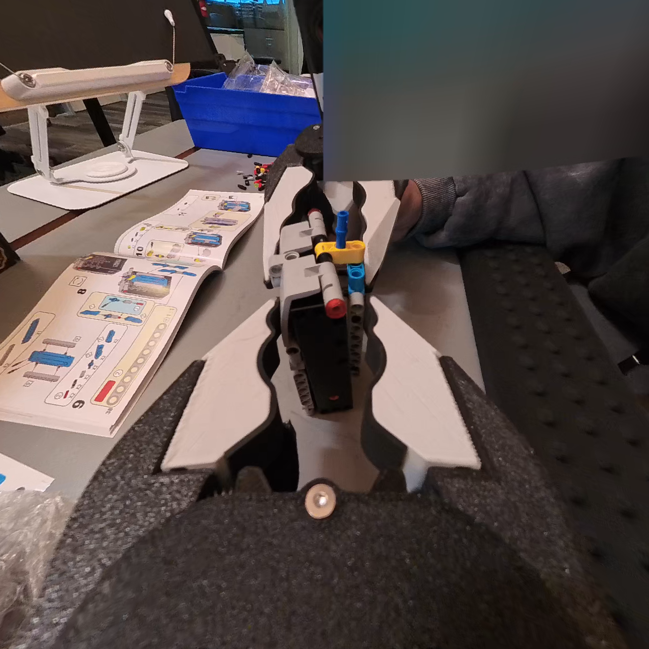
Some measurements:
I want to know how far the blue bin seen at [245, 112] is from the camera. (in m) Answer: 0.501
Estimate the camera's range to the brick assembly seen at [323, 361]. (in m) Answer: 0.138
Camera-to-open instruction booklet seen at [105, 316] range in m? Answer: 0.233
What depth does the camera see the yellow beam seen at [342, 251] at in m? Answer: 0.124
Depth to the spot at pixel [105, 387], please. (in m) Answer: 0.196
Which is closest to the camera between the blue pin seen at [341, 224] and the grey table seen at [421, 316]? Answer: blue pin
